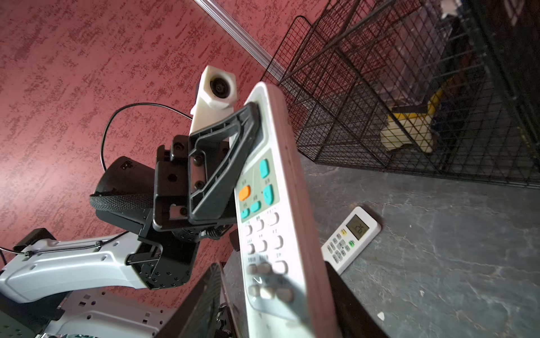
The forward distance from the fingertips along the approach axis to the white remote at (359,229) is 17.8 cm.
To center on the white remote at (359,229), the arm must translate right.
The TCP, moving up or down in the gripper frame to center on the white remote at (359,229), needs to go 15.0 cm down.
